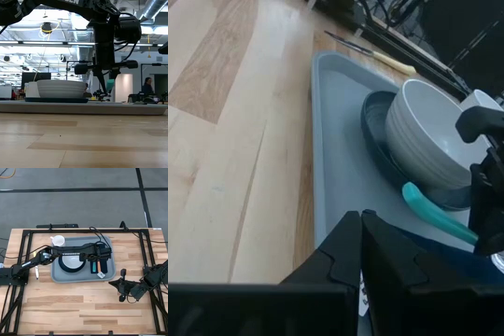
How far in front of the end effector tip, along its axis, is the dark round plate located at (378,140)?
26.7 centimetres
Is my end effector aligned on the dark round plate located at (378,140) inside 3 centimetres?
no
